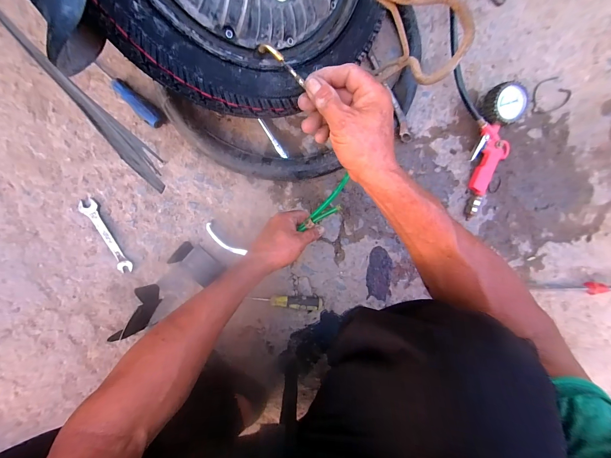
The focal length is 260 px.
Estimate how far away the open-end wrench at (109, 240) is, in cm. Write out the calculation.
Opposite edges: (82, 199), (130, 272)
Actual span across the line of sight ≈ 16.8 cm
Span in the image = √((130 - 82)² + (272 - 199)²) = 87 px
Depth = focal length × actual span / span in the image = 260 × 16.8 / 87 = 50.2 cm
